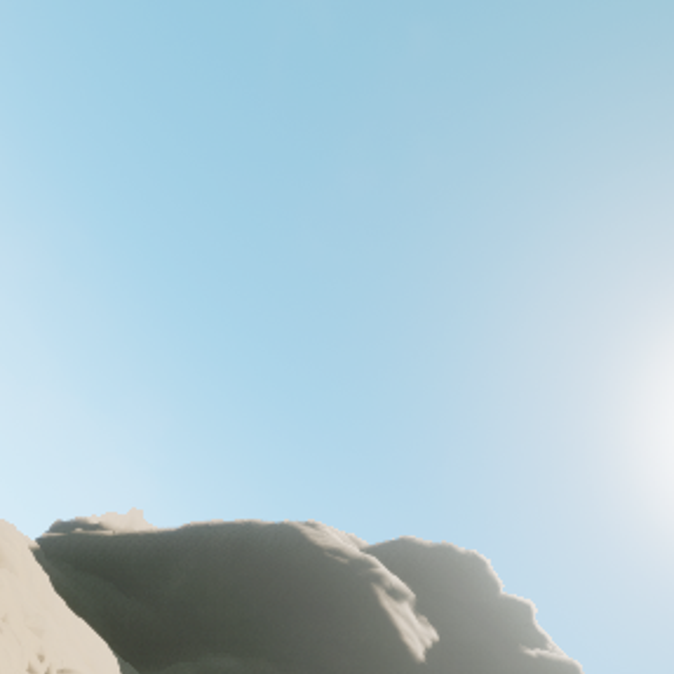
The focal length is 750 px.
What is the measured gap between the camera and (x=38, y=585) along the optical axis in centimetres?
2174

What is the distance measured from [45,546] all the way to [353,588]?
66.5 feet

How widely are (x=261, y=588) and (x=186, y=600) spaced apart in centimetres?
505

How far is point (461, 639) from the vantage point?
51019 millimetres

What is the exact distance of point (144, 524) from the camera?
67.6 meters

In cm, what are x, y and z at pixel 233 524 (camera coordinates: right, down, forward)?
(-710, 1308, 4947)

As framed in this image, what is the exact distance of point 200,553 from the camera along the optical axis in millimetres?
47490

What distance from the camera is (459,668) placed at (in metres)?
47.4

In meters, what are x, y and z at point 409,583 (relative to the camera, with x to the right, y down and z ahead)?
(5.30, 18.26, 52.77)

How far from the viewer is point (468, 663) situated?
4887cm

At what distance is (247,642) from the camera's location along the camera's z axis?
40.2 m

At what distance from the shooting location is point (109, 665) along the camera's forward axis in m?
23.2

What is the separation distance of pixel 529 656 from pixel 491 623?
4.44 meters

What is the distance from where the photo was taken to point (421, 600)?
2037 inches

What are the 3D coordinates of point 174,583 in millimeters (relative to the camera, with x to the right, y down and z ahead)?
(-10396, 15924, 45336)

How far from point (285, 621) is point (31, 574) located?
22575mm
